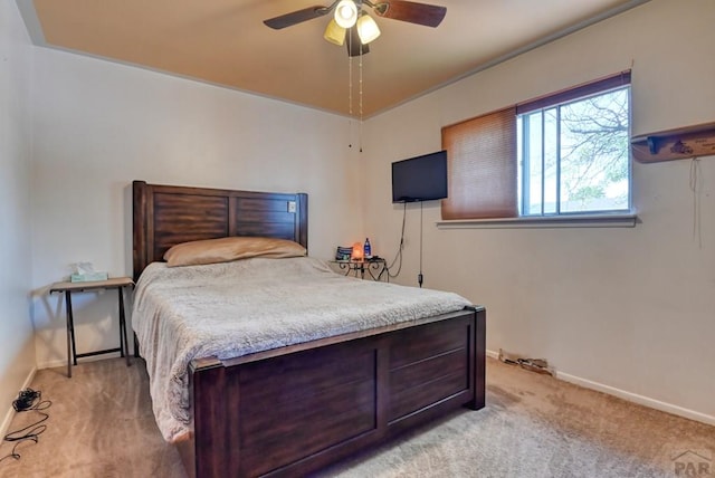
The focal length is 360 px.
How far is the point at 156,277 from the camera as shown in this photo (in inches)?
109

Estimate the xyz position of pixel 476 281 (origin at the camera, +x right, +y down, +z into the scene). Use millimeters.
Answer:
(1085, 392, 3256)

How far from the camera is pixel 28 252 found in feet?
8.75

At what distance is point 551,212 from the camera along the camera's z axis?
276cm

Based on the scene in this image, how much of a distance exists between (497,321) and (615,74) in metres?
2.00

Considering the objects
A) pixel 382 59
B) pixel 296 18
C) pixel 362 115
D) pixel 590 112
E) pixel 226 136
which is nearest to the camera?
pixel 296 18

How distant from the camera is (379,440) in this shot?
174cm

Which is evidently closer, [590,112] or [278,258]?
[590,112]

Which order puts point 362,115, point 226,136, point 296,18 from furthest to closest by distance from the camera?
point 362,115, point 226,136, point 296,18

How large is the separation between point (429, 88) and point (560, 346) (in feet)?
8.66

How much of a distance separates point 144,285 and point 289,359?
184 centimetres

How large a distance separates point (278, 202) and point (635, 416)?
11.0 ft

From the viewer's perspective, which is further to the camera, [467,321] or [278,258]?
[278,258]

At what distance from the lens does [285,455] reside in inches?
58.1

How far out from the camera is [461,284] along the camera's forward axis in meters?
3.39

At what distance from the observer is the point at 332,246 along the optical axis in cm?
440

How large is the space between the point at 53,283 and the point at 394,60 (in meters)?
3.33

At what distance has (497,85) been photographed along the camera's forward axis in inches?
121

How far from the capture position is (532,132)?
2.89m

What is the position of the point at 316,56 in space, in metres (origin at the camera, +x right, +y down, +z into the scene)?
(-0.34, -1.51, 2.95)

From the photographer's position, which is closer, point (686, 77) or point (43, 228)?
point (686, 77)

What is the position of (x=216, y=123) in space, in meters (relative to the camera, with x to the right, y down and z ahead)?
(-1.42, -1.16, 3.58)

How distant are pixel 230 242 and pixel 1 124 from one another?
1644 mm
